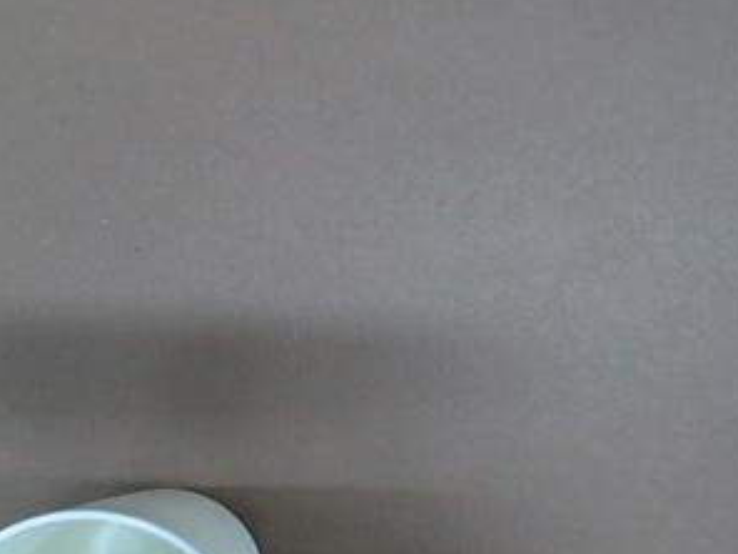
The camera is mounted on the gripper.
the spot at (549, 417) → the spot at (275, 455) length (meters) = 0.08
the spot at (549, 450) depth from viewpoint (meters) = 0.28
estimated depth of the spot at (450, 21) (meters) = 0.29
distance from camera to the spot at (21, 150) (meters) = 0.29
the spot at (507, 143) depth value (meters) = 0.28
